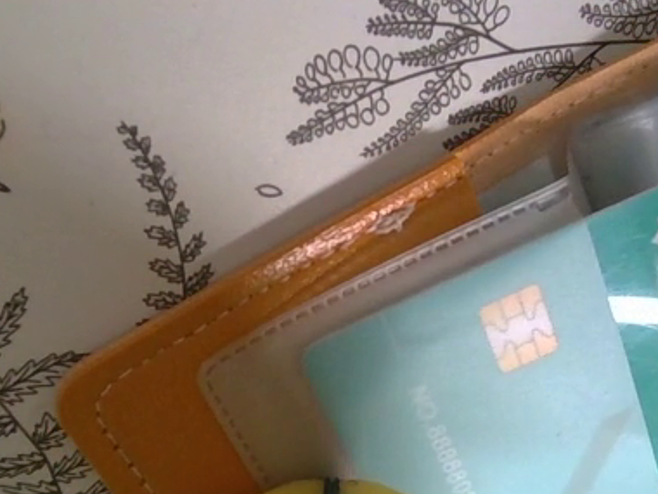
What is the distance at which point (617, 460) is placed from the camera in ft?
0.32

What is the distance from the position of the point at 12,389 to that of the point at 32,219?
2.0 centimetres

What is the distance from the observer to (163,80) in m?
0.07

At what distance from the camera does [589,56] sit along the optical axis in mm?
98

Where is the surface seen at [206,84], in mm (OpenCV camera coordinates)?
(-14, -18, 76)

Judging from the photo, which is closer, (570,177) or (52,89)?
(52,89)

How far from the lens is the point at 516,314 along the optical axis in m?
0.09

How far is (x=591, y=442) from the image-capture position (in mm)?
96

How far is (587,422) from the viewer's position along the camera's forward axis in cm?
9.4

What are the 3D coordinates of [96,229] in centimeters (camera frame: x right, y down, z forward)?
(-2.6, -0.2, 7.5)

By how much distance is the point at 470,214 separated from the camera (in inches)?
3.43

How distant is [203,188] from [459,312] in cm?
3.5

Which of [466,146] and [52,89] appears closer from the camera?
[52,89]

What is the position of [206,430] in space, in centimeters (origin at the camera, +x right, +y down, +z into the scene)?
(-1.5, 2.3, 8.2)

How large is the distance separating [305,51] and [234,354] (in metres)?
0.04

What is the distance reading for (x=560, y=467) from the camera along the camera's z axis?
9.7 cm

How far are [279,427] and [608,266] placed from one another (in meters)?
0.05

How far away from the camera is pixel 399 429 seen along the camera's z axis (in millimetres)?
89

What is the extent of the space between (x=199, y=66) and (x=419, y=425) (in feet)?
0.17

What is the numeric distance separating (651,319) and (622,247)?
0.01 m
